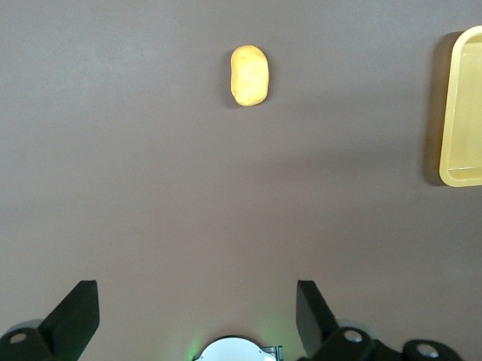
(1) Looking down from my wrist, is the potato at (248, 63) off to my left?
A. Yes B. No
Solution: B. No
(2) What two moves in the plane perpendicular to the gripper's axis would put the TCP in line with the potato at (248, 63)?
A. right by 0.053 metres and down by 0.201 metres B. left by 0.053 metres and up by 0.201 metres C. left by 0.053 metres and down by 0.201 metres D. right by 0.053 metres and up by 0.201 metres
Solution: D. right by 0.053 metres and up by 0.201 metres
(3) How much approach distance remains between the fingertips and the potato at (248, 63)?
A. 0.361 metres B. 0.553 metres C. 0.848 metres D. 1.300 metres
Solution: A. 0.361 metres
